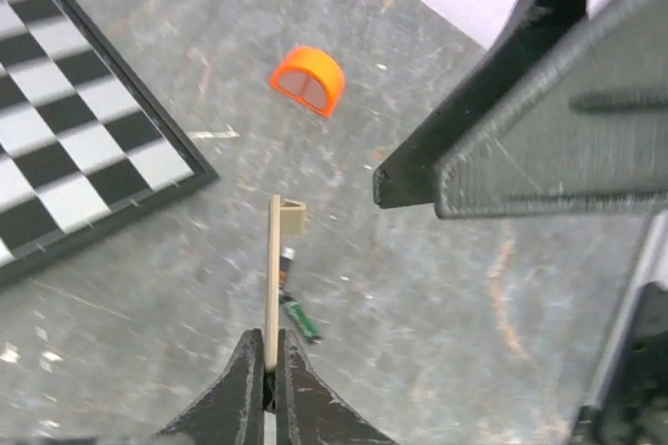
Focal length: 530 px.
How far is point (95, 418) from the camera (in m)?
0.325
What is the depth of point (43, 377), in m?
0.327
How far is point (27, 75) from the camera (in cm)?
39.8
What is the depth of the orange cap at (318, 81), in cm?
47.5
